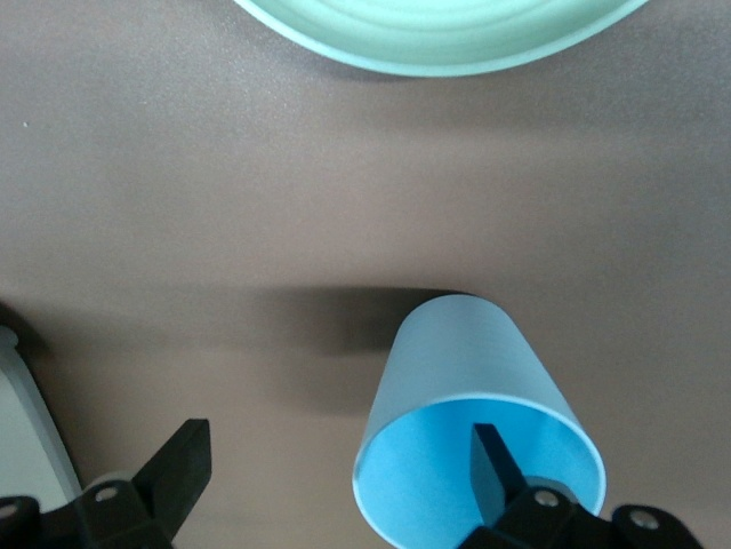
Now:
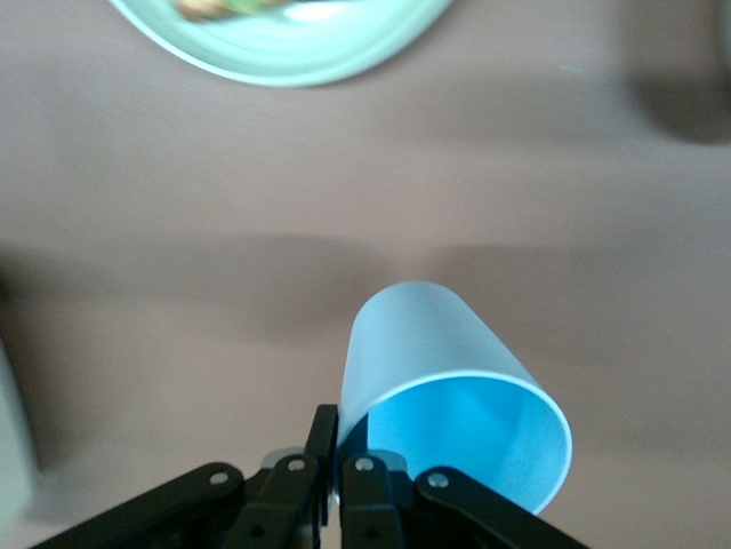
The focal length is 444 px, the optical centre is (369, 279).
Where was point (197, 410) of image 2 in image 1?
[295, 493]
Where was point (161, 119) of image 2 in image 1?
[256, 137]
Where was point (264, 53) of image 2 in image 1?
[415, 31]
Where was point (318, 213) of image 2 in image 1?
[470, 251]
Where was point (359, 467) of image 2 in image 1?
on the gripper
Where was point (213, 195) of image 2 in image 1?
[325, 234]
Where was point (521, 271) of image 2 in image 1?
out of view
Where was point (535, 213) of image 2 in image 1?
out of view
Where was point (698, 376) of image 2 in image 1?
out of view
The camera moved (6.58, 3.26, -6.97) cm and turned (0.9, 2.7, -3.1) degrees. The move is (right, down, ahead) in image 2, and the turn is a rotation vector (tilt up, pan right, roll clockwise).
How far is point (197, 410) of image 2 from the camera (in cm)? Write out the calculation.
Same point in image 1: (295, 493)
Lens distortion: small
Corrected for the turn = (295, 493) rotated by (-0.9, -2.7, 3.1) degrees = (261, 499)
Disparity in y = 499 - 410 = 89 px
Pixels from centre = 499 - 279 = 220 px
Depth = (focal length * move down - pixels from centre * move ahead) / disparity = (444 * 3.26 - 220 * (-6.97)) / 89 = (1447.44 - (-1533.4)) / 89 = 2980.84 / 89 = 33.5 cm
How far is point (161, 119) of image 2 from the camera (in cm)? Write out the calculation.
Same point in image 1: (256, 137)
Lens distortion: small
Corrected for the turn = (256, 137) rotated by (-0.9, -2.7, 3.1) degrees = (242, 136)
Disparity in x = 242 - 161 = 81 px
Pixels from centre = 242 - 369 = -127 px
Depth = (focal length * move right - pixels from centre * move ahead) / disparity = (444 * 6.58 - (-127) * (-6.97)) / 81 = (2921.52 - 885.19) / 81 = 2036.33 / 81 = 25.1 cm
